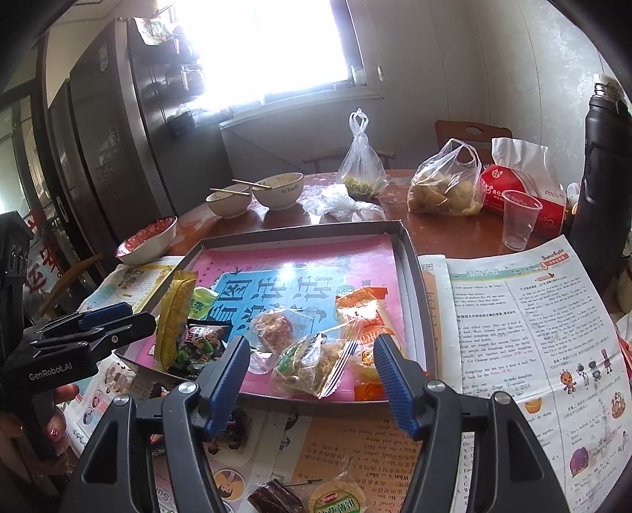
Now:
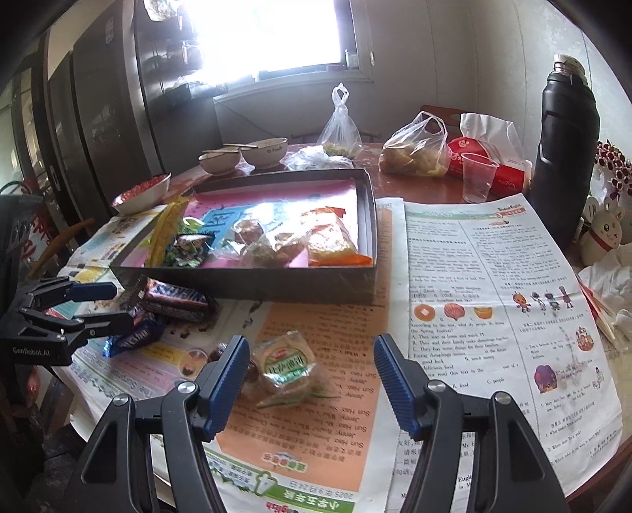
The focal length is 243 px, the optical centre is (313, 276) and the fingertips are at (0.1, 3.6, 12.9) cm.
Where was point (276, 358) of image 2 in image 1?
[326, 502]
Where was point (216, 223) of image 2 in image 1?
[232, 295]
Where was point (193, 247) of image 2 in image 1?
[208, 344]
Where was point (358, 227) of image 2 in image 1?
[403, 309]
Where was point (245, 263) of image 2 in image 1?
[277, 386]
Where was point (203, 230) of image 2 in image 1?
[217, 304]
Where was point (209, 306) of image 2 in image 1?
[237, 423]
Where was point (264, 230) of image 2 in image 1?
[293, 326]
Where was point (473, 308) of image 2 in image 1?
[524, 403]
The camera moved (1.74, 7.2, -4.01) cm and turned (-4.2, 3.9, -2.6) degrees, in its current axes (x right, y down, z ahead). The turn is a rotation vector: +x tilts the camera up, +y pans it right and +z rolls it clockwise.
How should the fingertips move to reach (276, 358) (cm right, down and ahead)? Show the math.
Match in image 1: (326, 502)
Lens distortion: too large to triangulate
Depth ≈ 14.2 cm
Right of the camera ≈ -2.3 cm
Down from the camera ≈ 5.1 cm
From the fingertips = (right, down, depth) - fingertips = (-2.3, 5.1, 14.2) - (0.1, 3.6, 12.9) = (-2.4, 1.5, 1.3) cm
Between the fingers? maybe
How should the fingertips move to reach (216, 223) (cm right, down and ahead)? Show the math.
Match in image 1: (232, 295)
Lens distortion: too large to triangulate
Depth ≈ 31.3 cm
Right of the camera ≈ -13.5 cm
Down from the camera ≈ -7.4 cm
From the fingertips = (right, down, depth) - fingertips = (-13.5, -7.4, 31.3) - (0.1, 3.6, 12.9) = (-13.6, -11.0, 18.4) cm
Between the fingers? no
